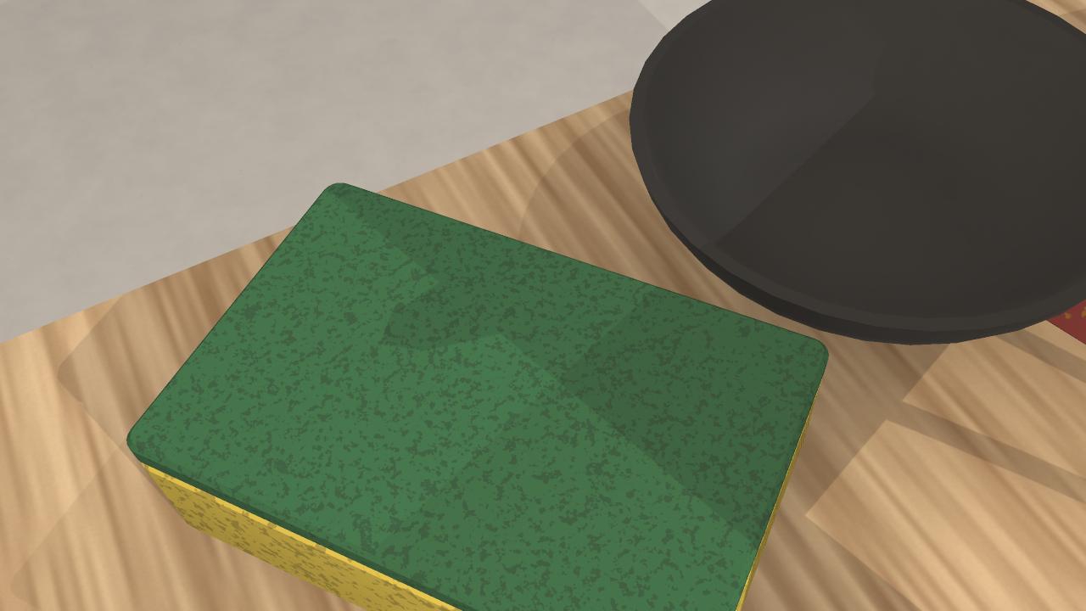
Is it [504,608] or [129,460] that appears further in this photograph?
[129,460]

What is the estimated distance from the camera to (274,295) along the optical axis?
19.9 cm

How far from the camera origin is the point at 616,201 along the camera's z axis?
0.838 ft

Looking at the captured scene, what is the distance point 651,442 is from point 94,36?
1.80m

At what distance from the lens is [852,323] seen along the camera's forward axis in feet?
0.63

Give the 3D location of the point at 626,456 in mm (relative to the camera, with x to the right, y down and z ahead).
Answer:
(14, 26, 174)

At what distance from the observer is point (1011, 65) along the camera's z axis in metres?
0.25

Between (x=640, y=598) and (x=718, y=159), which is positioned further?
(x=718, y=159)

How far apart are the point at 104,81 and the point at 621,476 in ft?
5.57

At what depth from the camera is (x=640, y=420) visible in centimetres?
17.8

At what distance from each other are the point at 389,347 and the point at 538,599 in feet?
0.19

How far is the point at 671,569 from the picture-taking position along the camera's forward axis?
0.16m

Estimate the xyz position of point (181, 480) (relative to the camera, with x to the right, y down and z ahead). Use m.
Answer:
(-0.065, 0.031, 0.181)

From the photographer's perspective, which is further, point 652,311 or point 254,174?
point 254,174

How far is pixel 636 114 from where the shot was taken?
0.751 ft

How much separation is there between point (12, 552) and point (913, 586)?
178 millimetres

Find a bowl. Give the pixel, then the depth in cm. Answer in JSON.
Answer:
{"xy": [875, 160], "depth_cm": 25.3}

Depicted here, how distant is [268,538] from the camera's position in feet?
0.61
